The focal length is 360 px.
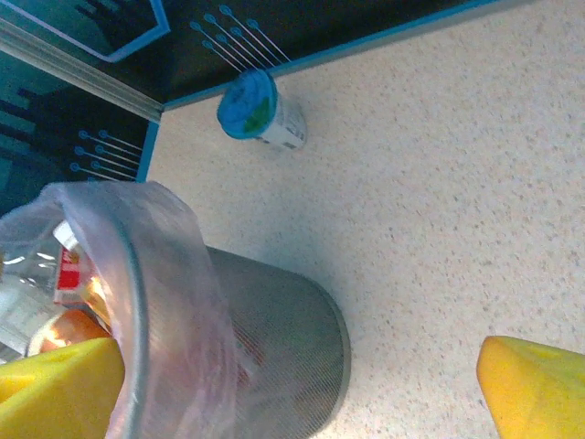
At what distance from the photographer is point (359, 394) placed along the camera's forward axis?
0.397 meters

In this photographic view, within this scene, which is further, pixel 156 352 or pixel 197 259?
pixel 197 259

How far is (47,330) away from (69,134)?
609 millimetres

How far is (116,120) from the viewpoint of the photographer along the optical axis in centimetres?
82.0

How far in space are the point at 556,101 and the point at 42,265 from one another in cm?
49.2

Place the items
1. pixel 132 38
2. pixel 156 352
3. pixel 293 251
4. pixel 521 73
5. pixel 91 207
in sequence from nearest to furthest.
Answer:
1. pixel 156 352
2. pixel 91 207
3. pixel 521 73
4. pixel 293 251
5. pixel 132 38

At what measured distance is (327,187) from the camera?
48.9cm

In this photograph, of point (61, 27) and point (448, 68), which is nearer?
point (448, 68)

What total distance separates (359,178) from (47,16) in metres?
0.606

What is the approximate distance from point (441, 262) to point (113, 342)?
348 millimetres

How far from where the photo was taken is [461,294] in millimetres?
356

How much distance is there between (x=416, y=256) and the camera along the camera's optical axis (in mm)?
393

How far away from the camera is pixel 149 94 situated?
829 millimetres

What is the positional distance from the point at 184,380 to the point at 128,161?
75.5cm

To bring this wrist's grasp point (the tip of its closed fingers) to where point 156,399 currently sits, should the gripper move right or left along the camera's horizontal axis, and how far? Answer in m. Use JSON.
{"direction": "left", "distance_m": 0.071}

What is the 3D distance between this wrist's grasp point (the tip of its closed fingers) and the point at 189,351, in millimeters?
153

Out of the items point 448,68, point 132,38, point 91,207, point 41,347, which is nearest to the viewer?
point 91,207

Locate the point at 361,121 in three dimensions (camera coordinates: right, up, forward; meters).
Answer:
(0.091, 0.137, 0.479)

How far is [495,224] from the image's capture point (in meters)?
0.351

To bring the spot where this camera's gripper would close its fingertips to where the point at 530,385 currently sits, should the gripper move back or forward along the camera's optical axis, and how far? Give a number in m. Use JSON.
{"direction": "back", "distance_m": 0.019}

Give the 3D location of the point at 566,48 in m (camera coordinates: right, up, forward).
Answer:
(0.267, 0.171, 0.347)

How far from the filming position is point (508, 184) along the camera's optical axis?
1.153ft

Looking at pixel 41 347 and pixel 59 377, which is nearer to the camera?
pixel 59 377

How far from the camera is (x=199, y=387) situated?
21.9cm

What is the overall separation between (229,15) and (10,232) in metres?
0.421

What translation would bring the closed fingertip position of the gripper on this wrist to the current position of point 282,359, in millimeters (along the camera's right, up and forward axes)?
(-11, -85, 220)

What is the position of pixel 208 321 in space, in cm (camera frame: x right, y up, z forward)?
(-5.9, -6.9, 24.9)
